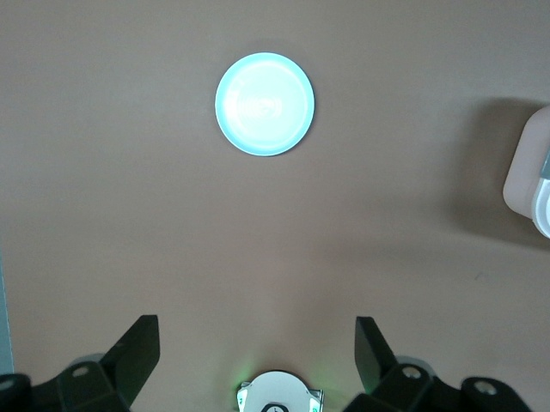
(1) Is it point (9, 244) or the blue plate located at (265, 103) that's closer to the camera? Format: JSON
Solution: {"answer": "blue plate located at (265, 103)"}
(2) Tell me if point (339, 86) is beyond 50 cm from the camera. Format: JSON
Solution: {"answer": true}
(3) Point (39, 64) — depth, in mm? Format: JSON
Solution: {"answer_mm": 655}
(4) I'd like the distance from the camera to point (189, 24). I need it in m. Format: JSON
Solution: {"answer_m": 0.614}
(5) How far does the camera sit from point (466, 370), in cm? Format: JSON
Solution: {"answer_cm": 70.6}
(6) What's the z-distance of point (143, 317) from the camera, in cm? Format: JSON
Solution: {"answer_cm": 16.2}
